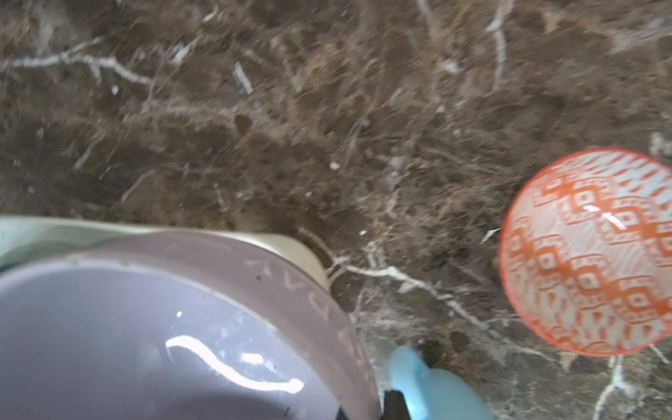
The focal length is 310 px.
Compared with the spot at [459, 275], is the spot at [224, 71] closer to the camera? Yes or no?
No

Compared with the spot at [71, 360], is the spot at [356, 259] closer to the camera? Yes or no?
No

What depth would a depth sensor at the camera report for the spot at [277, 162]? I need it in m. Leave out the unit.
0.274

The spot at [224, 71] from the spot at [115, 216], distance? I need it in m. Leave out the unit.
0.156

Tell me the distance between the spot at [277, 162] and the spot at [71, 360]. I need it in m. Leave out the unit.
0.192

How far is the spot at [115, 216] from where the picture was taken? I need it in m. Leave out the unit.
0.306

